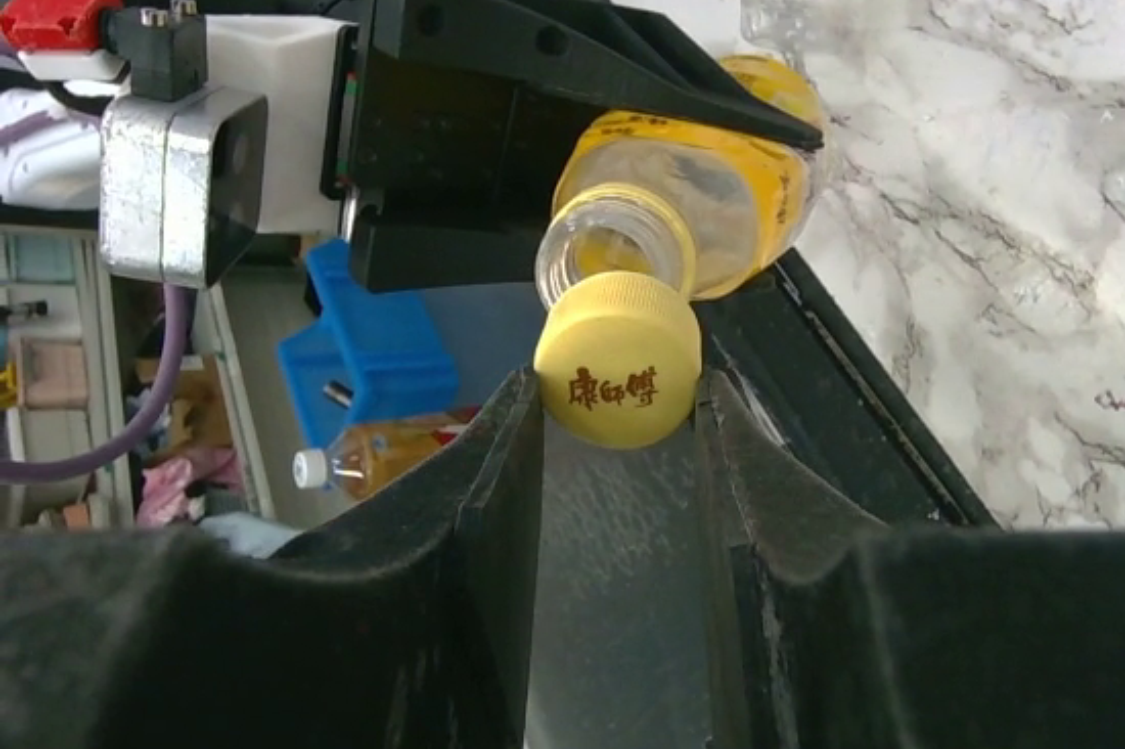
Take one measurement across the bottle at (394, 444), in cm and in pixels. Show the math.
Real size: about 14.7 cm
Edge pixels: (303, 488), (460, 413)
Apparent size = sqrt((460 - 303)^2 + (488 - 413)^2) = 174 px
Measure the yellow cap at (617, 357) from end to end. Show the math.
Real size: about 3.1 cm
Edge pixels: (617, 273), (617, 447)
Apparent size = 447 - 273 = 174 px
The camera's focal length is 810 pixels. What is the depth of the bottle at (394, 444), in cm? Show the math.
Distance = focal length * real size / apparent size = 810 * 14.7 / 174 = 68.4 cm
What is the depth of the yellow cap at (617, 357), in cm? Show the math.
Distance = focal length * real size / apparent size = 810 * 3.1 / 174 = 14.4 cm
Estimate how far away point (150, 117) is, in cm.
17.0
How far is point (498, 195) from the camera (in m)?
0.25
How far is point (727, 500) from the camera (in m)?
0.09
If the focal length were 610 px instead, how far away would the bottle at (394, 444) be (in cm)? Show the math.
Distance = focal length * real size / apparent size = 610 * 14.7 / 174 = 51.5 cm
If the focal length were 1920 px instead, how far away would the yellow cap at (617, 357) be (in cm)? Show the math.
Distance = focal length * real size / apparent size = 1920 * 3.1 / 174 = 34.2 cm
